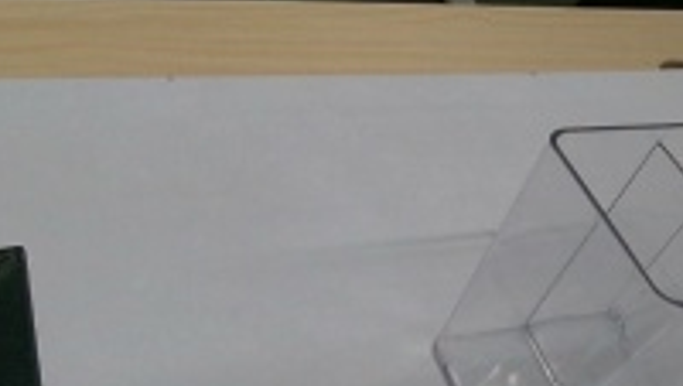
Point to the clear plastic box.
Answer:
(623, 302)

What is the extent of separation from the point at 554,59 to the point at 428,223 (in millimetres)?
208

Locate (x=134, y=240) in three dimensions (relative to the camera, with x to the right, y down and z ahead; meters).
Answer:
(-0.077, 0.018, 0.276)

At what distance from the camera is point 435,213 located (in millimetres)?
323

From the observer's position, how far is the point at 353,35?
0.445m

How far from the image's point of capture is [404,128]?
1.183 ft

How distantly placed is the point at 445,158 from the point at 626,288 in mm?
176

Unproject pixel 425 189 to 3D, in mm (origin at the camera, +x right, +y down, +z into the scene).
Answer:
(37, -1, 333)

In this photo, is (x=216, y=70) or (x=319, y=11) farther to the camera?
(x=319, y=11)

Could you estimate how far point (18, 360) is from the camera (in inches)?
3.38

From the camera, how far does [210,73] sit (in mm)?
390

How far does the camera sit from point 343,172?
328 millimetres

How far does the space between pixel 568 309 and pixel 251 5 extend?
11.85 inches

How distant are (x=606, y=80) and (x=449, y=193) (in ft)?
0.504

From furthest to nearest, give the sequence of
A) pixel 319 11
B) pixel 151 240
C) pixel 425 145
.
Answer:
1. pixel 319 11
2. pixel 425 145
3. pixel 151 240

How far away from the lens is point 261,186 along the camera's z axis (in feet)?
1.020

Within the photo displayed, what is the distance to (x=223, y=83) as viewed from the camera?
35.4cm

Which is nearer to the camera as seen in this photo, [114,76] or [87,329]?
[87,329]
